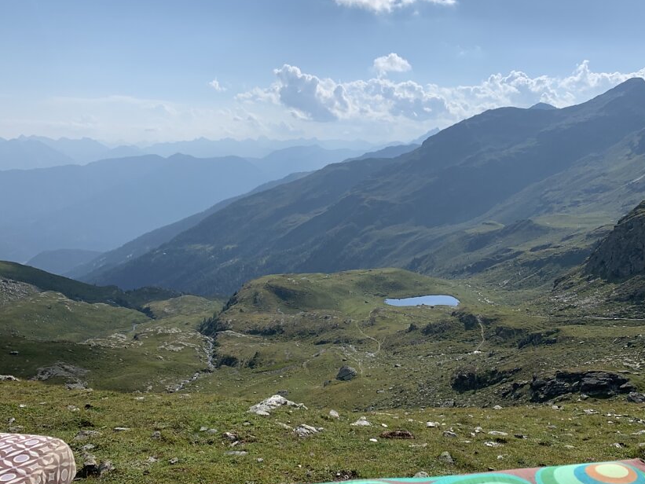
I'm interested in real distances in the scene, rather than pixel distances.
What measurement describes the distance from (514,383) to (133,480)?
159ft

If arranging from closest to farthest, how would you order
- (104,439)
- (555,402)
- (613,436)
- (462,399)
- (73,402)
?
(104,439) → (613,436) → (73,402) → (555,402) → (462,399)

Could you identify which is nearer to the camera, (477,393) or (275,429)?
(275,429)

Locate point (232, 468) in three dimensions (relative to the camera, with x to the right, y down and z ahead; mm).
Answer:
(-3270, 8298, 15337)

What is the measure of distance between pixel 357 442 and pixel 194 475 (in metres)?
8.22

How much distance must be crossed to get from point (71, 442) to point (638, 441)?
2702 cm

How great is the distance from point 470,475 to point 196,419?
626 inches

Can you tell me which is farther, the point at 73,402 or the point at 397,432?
the point at 73,402

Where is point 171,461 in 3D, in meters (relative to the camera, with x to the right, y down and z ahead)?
(-5.68, 8.35, 16.03)

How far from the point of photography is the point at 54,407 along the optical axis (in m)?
24.4

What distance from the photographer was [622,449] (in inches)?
766

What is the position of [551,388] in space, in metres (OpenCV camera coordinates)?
(24.74, 15.86, 44.19)

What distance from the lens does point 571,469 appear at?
10185mm

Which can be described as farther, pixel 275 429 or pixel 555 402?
pixel 555 402

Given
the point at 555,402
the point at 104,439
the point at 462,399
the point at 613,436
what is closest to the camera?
the point at 104,439

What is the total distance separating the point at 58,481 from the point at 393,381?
70745 millimetres

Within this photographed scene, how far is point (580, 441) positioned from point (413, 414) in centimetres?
1278

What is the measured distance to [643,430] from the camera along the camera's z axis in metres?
23.3

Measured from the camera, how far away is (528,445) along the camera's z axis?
20357mm

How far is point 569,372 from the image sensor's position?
149ft

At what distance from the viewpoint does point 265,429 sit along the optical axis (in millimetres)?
20948

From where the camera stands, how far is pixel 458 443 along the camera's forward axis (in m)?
20.3

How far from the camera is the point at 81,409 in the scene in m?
24.2
